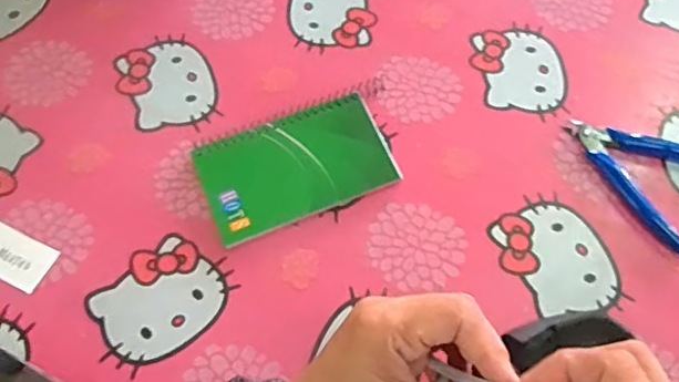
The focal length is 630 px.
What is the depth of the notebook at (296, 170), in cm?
45.8
